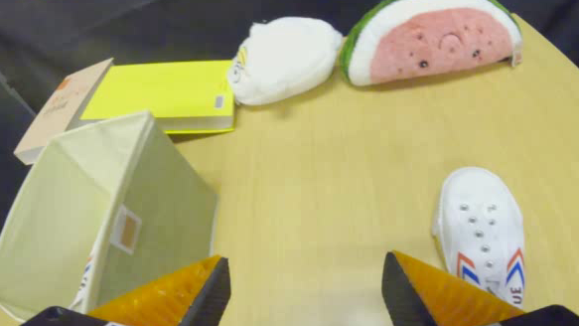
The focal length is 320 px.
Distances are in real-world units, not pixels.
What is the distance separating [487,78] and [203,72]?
49.5 cm

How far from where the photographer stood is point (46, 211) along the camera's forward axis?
31.8 centimetres

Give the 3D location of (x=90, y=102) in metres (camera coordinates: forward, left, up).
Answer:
(0.477, 0.354, 0.110)

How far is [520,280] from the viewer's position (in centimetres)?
19.7

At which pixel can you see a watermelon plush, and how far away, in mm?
(433, 35), 384 mm

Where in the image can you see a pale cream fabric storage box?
(102, 212)

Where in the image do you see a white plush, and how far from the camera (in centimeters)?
[284, 57], 44.4 centimeters

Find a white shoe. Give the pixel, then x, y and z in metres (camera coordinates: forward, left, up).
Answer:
(482, 224), at (0.243, -0.168, -0.067)

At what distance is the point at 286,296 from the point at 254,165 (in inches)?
8.45

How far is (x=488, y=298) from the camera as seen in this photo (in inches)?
3.61

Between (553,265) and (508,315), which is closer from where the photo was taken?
(508,315)

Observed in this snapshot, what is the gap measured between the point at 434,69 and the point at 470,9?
123 millimetres

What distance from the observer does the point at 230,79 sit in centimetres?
50.8

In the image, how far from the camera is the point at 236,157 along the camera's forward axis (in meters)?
0.47

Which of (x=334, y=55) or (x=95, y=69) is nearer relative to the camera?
(x=334, y=55)

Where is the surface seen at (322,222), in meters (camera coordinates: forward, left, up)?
(0.357, -0.036, -0.077)

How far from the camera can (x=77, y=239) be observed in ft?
1.19

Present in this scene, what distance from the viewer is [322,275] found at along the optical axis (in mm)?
312

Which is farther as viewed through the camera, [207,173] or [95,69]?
[95,69]

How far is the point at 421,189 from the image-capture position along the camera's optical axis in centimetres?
34.3

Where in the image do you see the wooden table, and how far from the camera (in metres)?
(341, 182), 0.387 metres

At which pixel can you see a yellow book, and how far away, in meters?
(161, 92), 0.502 meters

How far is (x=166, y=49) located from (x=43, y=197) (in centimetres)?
53.7
